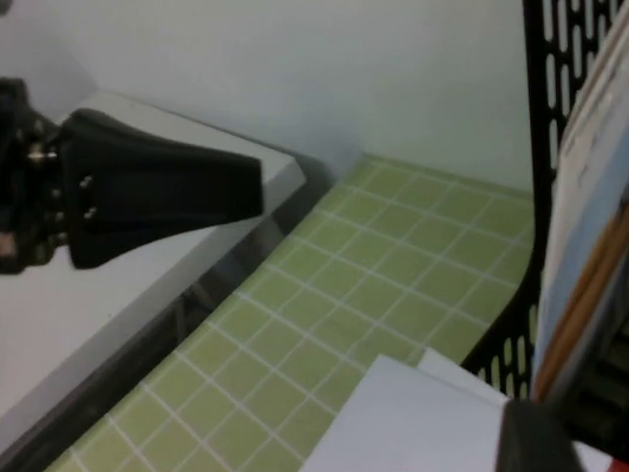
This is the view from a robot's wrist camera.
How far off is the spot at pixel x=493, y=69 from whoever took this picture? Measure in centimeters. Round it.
It's roughly 52cm from the lens.
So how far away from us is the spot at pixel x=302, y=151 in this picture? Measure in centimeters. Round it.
81cm.
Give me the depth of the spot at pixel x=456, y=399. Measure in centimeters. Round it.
The camera is 30cm from the spot at pixel x=456, y=399.
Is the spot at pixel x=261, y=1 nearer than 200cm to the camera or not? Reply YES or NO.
YES.
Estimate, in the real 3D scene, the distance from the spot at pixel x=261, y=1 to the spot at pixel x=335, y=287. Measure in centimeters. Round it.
The distance is about 27cm.
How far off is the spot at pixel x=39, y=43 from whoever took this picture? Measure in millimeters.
Its depth is about 1022mm.
